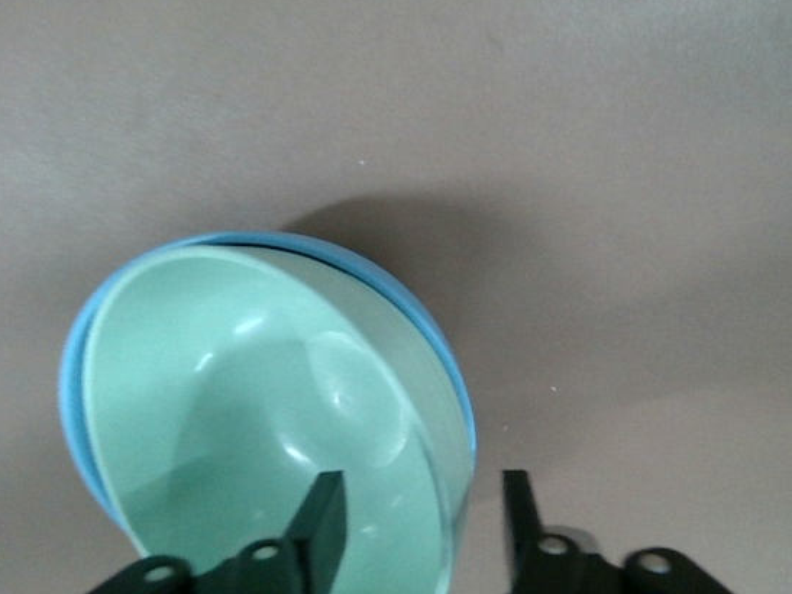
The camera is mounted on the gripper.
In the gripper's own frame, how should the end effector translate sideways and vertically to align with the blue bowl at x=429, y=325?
2 millimetres right, 51 millimetres up
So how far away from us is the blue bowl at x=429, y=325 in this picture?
163 millimetres
